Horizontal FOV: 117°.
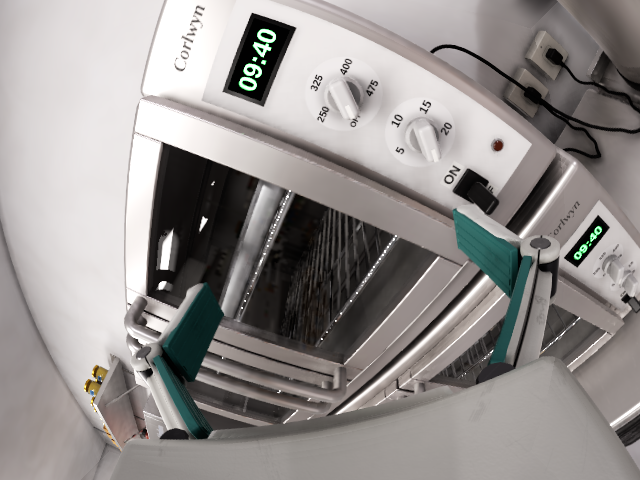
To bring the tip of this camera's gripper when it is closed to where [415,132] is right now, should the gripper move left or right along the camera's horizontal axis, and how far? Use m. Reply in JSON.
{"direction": "right", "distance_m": 0.052}

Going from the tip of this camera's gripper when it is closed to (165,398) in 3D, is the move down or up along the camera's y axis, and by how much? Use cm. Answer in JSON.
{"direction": "down", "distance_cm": 4.1}

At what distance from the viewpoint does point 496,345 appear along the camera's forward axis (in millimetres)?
71

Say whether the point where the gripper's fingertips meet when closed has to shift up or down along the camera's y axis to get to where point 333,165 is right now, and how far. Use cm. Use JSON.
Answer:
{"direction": "up", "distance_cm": 6.3}

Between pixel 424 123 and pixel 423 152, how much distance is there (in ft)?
0.063

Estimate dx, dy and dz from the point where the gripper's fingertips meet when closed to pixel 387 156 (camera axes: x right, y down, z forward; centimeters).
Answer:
(3.9, -7.1, 3.2)

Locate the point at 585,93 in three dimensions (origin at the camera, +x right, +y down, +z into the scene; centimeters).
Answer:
(62.0, -34.2, 48.5)

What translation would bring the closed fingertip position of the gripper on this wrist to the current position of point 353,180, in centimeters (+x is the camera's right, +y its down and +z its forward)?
(1.5, -5.3, 2.7)

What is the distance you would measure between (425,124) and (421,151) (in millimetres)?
25

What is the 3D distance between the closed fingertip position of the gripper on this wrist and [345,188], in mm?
57

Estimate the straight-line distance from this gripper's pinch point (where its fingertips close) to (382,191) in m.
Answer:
0.067

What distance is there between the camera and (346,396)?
0.376 meters

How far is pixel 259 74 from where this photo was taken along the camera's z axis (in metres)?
0.175

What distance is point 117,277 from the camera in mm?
957

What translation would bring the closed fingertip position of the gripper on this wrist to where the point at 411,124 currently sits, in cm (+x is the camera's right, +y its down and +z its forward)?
(5.1, -8.7, 1.0)

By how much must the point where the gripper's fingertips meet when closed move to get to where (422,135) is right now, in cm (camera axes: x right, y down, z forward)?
(5.3, -7.5, -0.4)

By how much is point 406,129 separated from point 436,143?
0.082 feet

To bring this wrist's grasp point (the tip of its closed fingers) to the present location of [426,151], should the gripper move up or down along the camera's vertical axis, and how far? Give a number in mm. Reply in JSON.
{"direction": "up", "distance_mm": 67}

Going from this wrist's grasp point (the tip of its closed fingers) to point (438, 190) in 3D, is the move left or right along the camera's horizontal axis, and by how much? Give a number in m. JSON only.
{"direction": "right", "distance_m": 0.080}

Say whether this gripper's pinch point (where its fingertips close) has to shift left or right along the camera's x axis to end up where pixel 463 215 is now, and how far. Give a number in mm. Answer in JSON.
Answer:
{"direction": "right", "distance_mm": 67}
